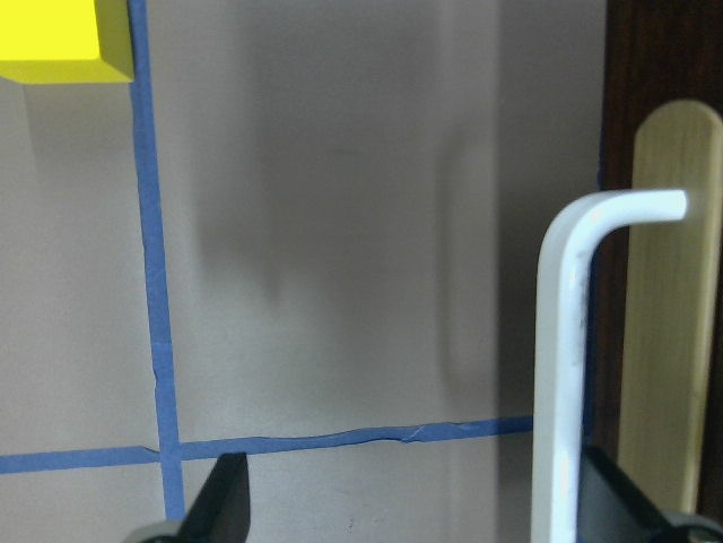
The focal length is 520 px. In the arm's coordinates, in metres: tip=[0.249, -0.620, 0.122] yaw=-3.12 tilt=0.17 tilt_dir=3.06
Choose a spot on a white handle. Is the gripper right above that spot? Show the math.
White handle: at (562, 341)
Going straight down, the gripper lands at: (350, 350)
Gap right in the image ≈ 0.038 m
Gap up in the image ≈ 0.041 m
Image right, in the arm's axes = (cos(yaw), sin(yaw)) = (cos(-3.12), sin(-3.12)) = (-1.000, -0.022)
Image up, in the arm's axes = (-sin(yaw), cos(yaw)) = (0.022, -1.000)
Move = gap right × image right + gap up × image up = 0.038 × (-1.000, -0.022) + 0.041 × (0.022, -1.000) = (-0.037, -0.042) m
Target = tip + move = (0.249, -0.620) + (-0.037, -0.042) = (0.212, -0.662) m
Distance to move = √((-0.037)² + (-0.042)²) = 0.056 m
Lined up (within 0.02 m)? 0.056 ≥ 0.02, so no
